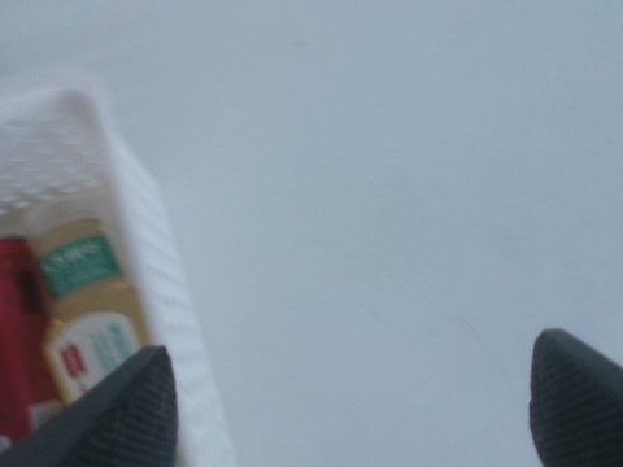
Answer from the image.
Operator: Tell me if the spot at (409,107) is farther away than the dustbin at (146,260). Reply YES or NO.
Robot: YES.
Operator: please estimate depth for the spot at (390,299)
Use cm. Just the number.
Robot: 38.1
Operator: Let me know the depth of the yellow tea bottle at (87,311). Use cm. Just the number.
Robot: 31.5
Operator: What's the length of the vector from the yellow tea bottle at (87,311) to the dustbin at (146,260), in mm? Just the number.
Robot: 47
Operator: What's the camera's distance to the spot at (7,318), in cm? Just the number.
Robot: 32.6
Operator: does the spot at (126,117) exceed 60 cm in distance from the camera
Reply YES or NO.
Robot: NO.
